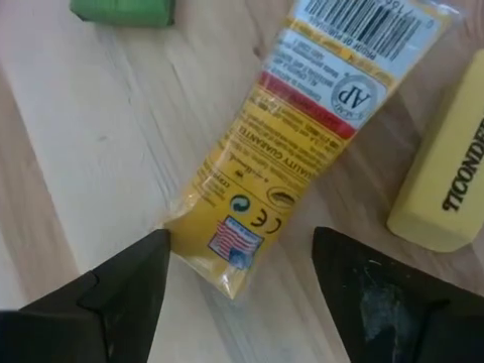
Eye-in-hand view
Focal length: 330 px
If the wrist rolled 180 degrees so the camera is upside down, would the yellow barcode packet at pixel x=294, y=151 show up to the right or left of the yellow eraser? Right.
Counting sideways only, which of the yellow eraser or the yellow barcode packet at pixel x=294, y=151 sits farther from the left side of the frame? The yellow eraser.
